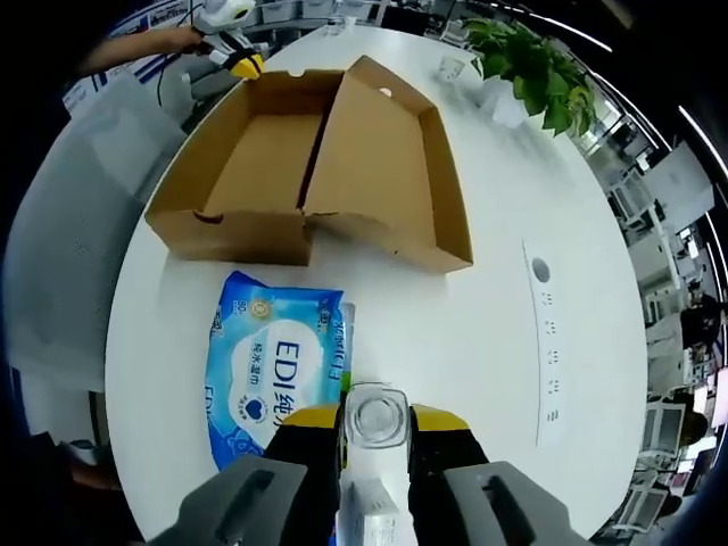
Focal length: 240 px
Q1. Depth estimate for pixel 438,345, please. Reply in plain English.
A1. Measured from the camera, pixel 438,345 is 23.5cm away.

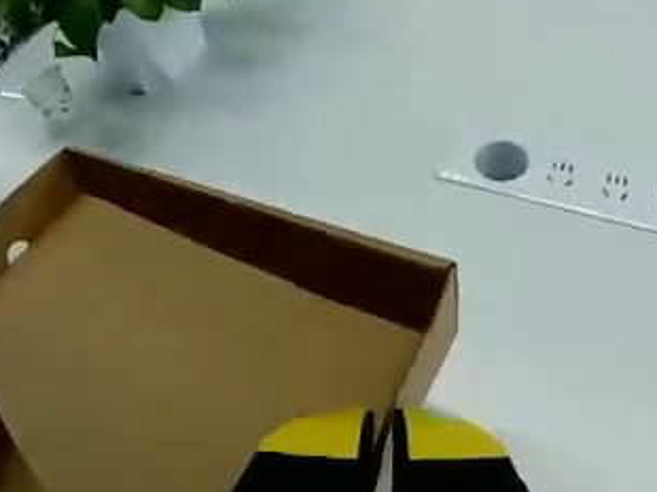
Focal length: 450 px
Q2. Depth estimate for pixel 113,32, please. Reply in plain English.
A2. Measured from the camera, pixel 113,32 is 44.8cm away.

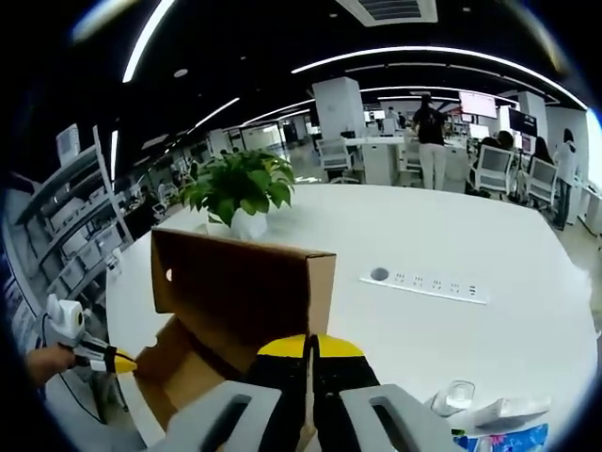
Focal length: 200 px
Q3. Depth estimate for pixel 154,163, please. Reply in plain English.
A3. Measured from the camera, pixel 154,163 is 420.6cm away.

